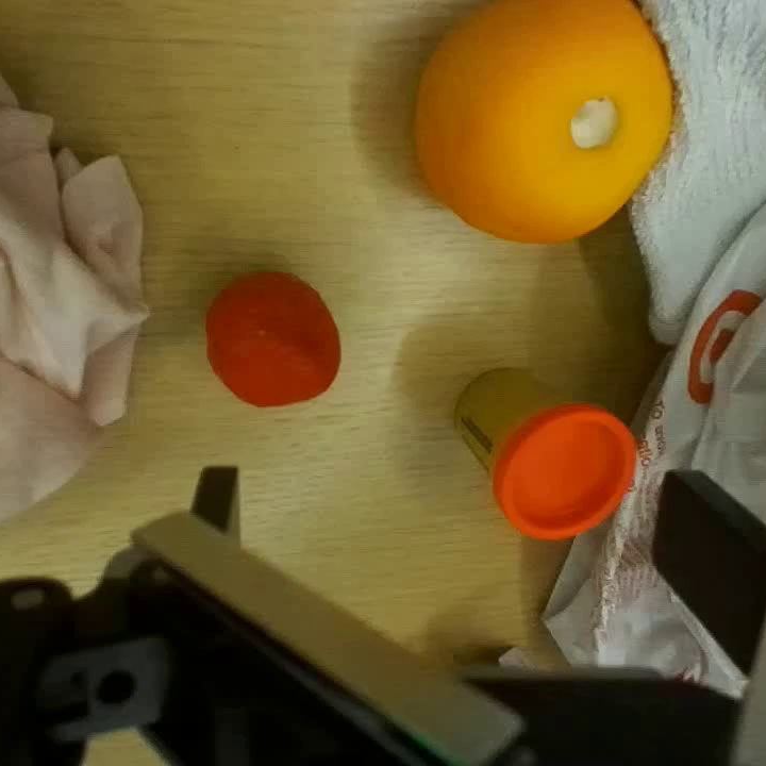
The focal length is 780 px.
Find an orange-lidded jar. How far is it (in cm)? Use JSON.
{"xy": [545, 454], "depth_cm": 27.0}
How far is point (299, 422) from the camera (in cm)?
30.1
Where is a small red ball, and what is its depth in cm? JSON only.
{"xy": [271, 339], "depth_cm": 23.7}
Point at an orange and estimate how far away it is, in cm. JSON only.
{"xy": [535, 116], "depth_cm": 20.8}
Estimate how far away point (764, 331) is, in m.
0.28
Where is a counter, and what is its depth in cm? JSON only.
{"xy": [130, 86], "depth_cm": 23.9}
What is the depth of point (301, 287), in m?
0.25
